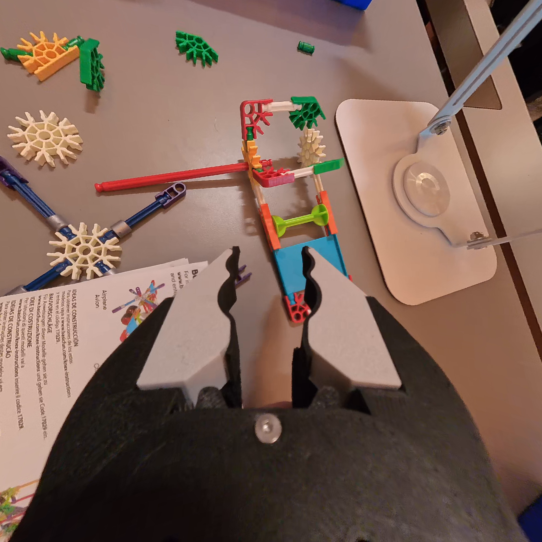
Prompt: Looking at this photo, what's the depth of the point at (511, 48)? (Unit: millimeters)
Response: Approx. 177 millimeters.

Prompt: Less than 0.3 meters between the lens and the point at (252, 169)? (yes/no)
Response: Yes.

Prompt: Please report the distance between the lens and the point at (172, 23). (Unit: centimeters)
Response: Approx. 20.2 centimeters.

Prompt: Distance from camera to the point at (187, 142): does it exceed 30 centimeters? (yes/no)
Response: No.

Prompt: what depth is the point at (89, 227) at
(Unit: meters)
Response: Approx. 0.156 meters.

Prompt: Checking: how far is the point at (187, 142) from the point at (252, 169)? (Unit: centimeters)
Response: Approx. 6.2 centimeters.

